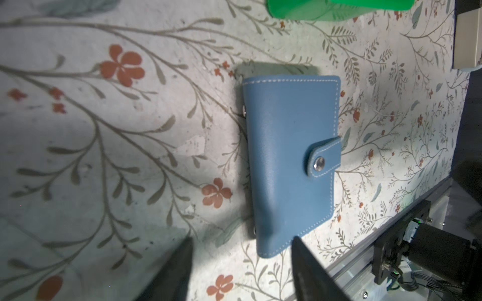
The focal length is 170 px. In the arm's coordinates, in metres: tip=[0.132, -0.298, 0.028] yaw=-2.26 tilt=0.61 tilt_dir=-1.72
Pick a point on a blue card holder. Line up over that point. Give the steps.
Blue card holder: pixel (292, 104)
Going straight down, the gripper lands at: (225, 230)
Error right in the image ≈ 0.033 m
Error up in the image ≈ 0.074 m
Image right, in the arm's axes = (cos(yaw), sin(yaw)) = (cos(-2.26), sin(-2.26)) = (-0.636, -0.772)
Image up, in the arm's axes = (-sin(yaw), cos(yaw)) = (0.772, -0.636)
Move = error right * image right + error up * image up = 0.033 * (-0.636, -0.772) + 0.074 * (0.772, -0.636) = (0.036, -0.073) m
Goal = tip + move = (0.132, -0.298) + (0.036, -0.073) = (0.168, -0.371) m
Length of the move = sqrt(0.036^2 + (-0.073)^2) = 0.081 m
Lined up already (within 0.02 m)? 0.081 >= 0.02, so no
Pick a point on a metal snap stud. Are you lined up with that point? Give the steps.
Metal snap stud: pixel (318, 165)
Going straight down, the gripper lands at: (225, 230)
Error right in the image ≈ 0.058 m
Error up in the image ≈ 0.038 m
Image right, in the arm's axes = (cos(yaw), sin(yaw)) = (cos(-2.26), sin(-2.26)) = (-0.636, -0.772)
Image up, in the arm's axes = (-sin(yaw), cos(yaw)) = (0.772, -0.636)
Move = error right * image right + error up * image up = 0.058 * (-0.636, -0.772) + 0.038 * (0.772, -0.636) = (-0.008, -0.069) m
Goal = tip + move = (0.132, -0.298) + (-0.008, -0.069) = (0.124, -0.367) m
Length of the move = sqrt((-0.008)^2 + (-0.069)^2) = 0.069 m
Lined up (within 0.02 m)? 0.069 >= 0.02, so no
